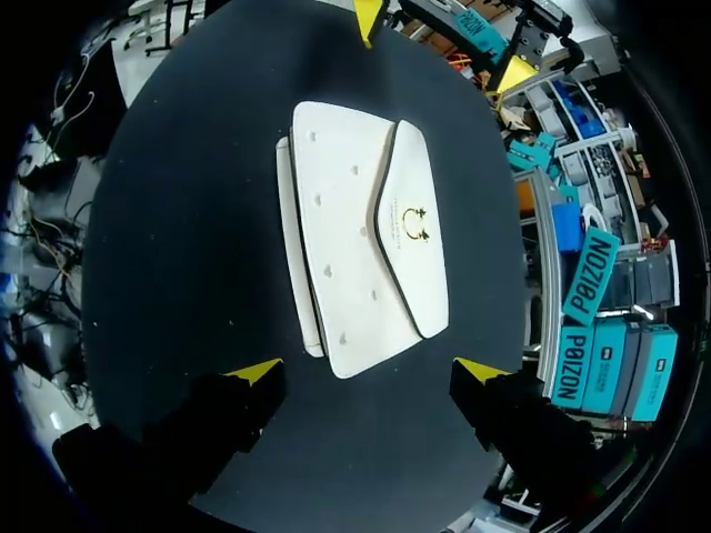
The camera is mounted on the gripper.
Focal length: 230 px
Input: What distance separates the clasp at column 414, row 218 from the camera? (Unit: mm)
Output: 185 millimetres
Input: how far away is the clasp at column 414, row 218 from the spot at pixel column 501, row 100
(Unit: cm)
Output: 357.1 centimetres
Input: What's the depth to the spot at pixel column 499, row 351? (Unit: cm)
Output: 35.5 centimetres
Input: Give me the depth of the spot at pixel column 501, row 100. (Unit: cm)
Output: 214.3 centimetres
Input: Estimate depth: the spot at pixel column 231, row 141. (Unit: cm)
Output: 16.3 centimetres
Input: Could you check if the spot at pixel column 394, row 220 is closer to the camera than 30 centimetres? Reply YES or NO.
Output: YES
